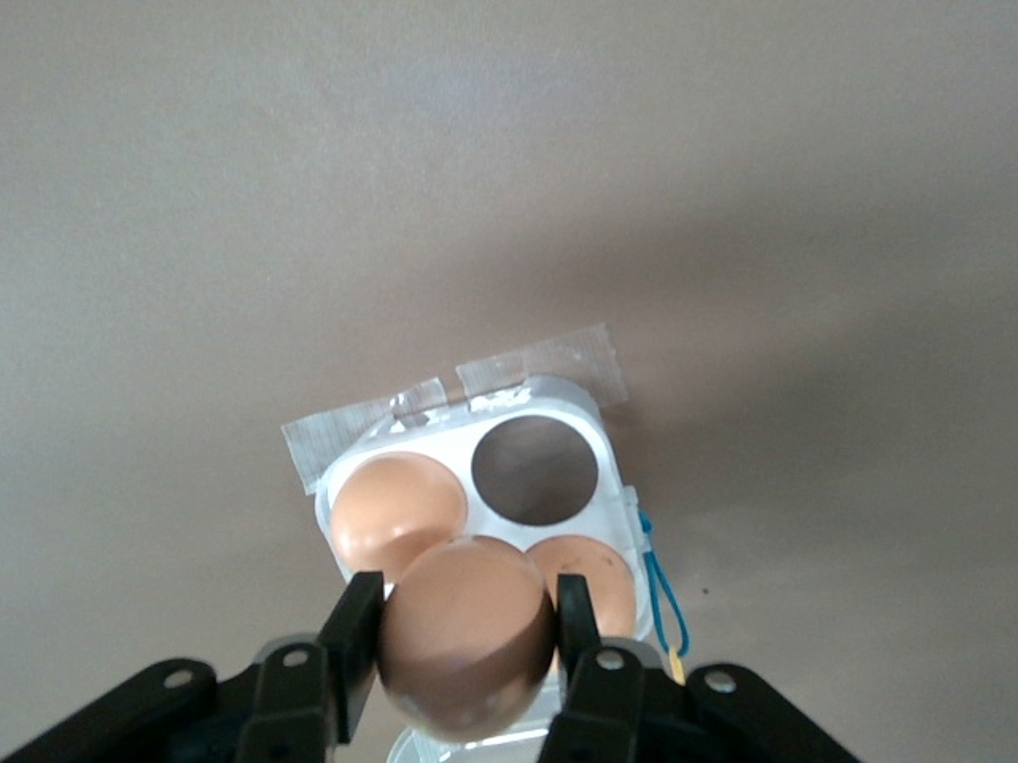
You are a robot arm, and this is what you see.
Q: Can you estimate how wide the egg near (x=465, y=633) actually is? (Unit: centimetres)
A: My estimate is 4.0 cm.
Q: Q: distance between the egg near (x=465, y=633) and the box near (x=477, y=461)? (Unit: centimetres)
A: About 7.8 cm, straight-line.
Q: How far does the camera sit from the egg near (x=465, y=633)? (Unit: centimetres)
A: Roughly 13.5 cm.
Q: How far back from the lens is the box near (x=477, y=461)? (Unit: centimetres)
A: It's 20.7 cm away.
